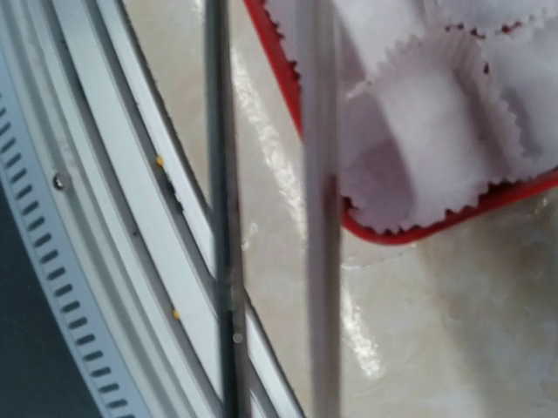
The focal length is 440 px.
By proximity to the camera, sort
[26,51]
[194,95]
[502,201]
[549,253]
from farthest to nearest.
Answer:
[26,51], [194,95], [549,253], [502,201]

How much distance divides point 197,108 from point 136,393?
165 mm

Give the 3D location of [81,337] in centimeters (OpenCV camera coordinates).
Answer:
(-11.7, 7.8, 25.1)

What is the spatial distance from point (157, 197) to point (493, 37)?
0.551ft

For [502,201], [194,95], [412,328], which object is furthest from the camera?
[194,95]

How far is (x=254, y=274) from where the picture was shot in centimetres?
21.1

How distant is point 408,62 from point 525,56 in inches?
1.68

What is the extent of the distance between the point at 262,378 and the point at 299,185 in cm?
9.9

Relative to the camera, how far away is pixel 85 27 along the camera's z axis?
225 mm

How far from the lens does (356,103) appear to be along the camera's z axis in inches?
6.92

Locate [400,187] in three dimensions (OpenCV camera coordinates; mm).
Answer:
(50, -9, 174)

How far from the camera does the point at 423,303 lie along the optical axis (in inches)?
7.32

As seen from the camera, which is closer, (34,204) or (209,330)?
(209,330)

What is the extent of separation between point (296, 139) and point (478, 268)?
9.6 centimetres

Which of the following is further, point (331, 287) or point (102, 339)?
point (102, 339)

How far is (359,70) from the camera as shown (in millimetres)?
174

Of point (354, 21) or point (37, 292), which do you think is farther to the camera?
point (37, 292)

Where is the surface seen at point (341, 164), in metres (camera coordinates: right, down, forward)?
(0.027, -0.019, 0.182)

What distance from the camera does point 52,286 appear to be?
254 millimetres

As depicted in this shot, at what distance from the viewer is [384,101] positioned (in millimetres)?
173

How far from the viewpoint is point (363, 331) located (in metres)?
0.196

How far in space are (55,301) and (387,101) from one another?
0.728 ft

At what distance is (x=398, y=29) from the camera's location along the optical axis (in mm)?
163
